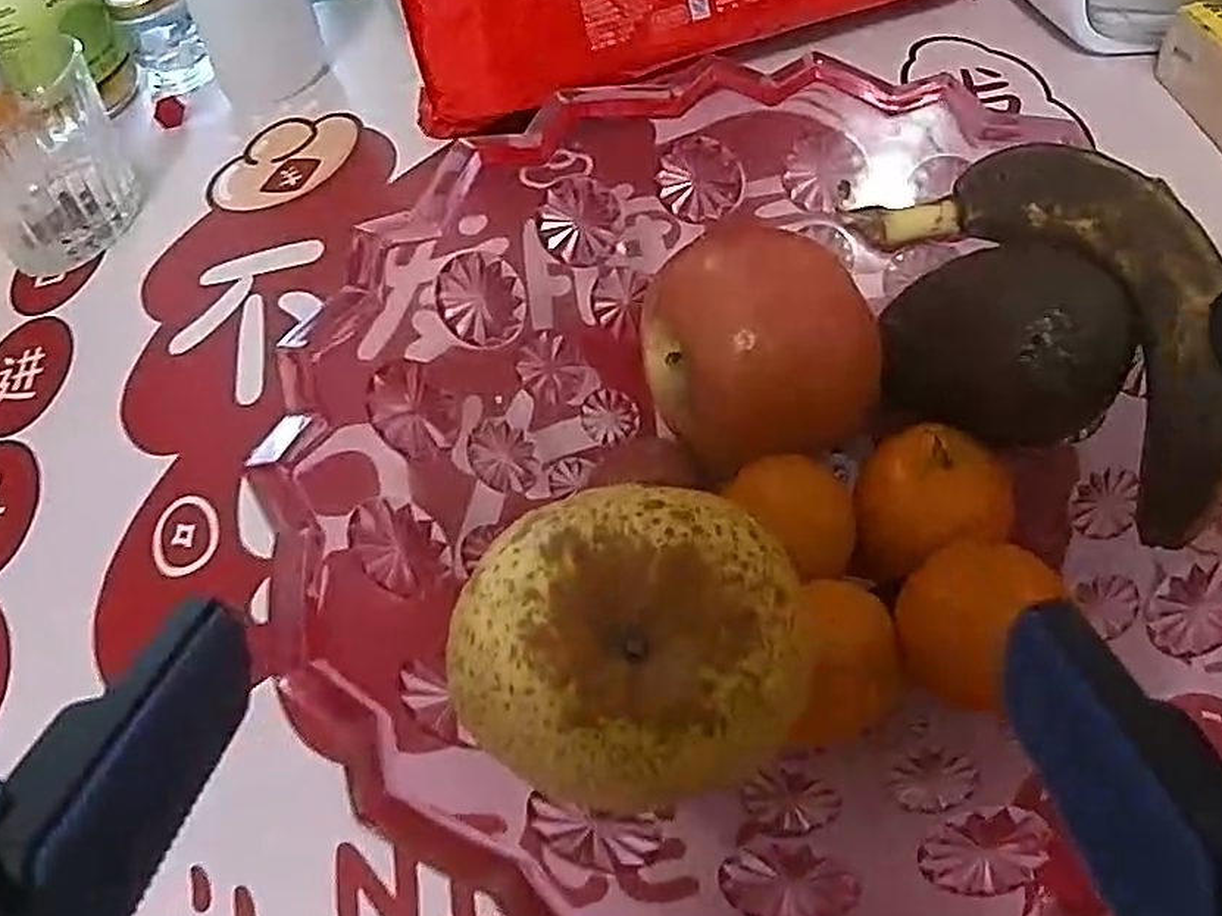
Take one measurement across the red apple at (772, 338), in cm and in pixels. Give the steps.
Physical span ≈ 6.6 cm
Edges: (644, 372), (873, 312)
Span in pixels = √((873 - 644)² + (372 - 312)²) = 237 px
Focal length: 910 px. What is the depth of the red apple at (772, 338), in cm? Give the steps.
Distance from the camera = focal length · physical span / span in pixels = 910 · 6.6 / 237 = 25.3 cm
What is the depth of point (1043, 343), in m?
0.216
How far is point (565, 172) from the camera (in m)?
0.284
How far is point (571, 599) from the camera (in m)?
0.154
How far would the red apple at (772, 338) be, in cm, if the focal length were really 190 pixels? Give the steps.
Distance from the camera = focal length · physical span / span in pixels = 190 · 6.6 / 237 = 5.3 cm
